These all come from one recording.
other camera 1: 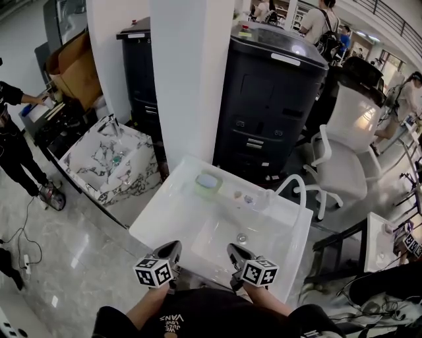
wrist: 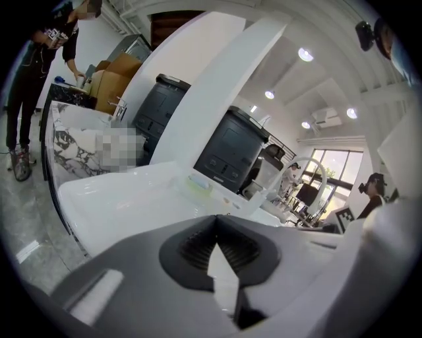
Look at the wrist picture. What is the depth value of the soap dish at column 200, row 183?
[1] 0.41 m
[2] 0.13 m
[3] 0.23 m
1

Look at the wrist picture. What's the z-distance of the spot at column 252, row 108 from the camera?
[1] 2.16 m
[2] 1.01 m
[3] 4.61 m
3

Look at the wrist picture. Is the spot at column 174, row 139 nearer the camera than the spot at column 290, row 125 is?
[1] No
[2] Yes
2

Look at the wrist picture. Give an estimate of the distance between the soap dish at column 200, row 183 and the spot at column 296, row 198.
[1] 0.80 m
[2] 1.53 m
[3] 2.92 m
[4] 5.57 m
3

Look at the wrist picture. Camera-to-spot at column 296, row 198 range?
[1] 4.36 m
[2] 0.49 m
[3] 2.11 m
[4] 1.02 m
3

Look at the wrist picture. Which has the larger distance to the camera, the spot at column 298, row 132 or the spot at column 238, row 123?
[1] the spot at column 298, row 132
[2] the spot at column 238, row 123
1

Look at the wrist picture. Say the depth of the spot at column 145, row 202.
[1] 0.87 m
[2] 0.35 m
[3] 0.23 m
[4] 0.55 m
3

